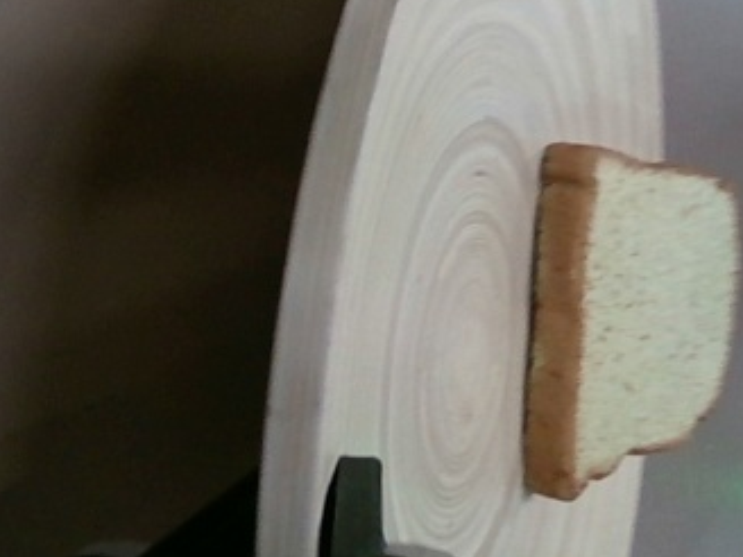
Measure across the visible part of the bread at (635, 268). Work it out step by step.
Physical span ≈ 10.1 cm
Edge pixels: (623, 455), (643, 164)
Span in pixels = √((643 − 623)² + (455 − 164)²) = 292 px
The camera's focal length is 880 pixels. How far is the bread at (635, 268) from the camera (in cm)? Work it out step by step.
Depth = focal length × physical span / span in pixels = 880 × 10.1 / 292 = 30.4 cm
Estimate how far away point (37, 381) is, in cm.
16.9
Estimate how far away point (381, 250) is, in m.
0.20
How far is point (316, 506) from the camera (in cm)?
11.8
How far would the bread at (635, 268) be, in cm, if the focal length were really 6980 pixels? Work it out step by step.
Depth = focal length × physical span / span in pixels = 6980 × 10.1 / 292 = 241.4 cm
